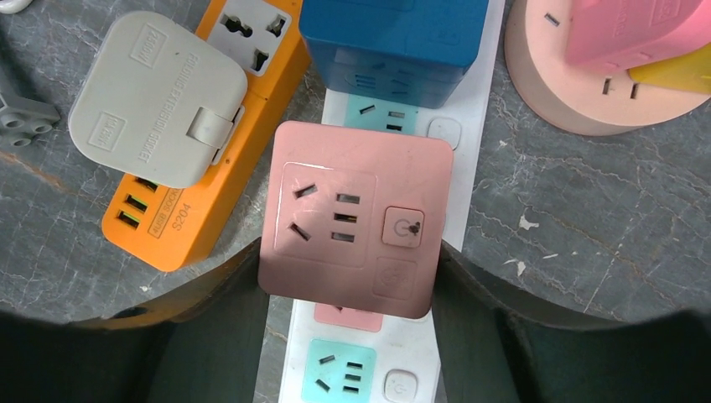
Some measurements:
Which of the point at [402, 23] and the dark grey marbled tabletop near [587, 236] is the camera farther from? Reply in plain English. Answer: Of the point at [402, 23] and the dark grey marbled tabletop near [587, 236], the one farther from the camera is the dark grey marbled tabletop near [587, 236].
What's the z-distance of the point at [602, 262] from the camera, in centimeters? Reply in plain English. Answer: The distance from the camera to the point at [602, 262] is 20 centimetres.
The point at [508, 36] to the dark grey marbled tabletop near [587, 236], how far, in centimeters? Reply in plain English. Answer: From the point at [508, 36] to the dark grey marbled tabletop near [587, 236] it is 12 centimetres.
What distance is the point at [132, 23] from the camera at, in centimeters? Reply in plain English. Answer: By my estimate, the point at [132, 23] is 14 centimetres from the camera.
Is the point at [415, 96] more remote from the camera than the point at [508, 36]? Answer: no
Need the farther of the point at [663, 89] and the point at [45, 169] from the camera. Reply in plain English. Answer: Depth comparison of the point at [663, 89] and the point at [45, 169]: the farther is the point at [45, 169].
